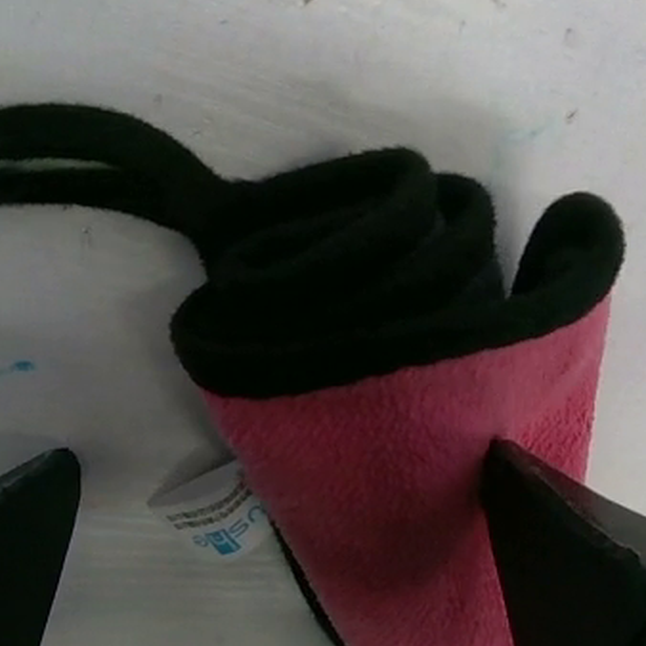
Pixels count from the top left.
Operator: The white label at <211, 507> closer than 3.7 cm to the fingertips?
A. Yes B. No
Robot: A. Yes
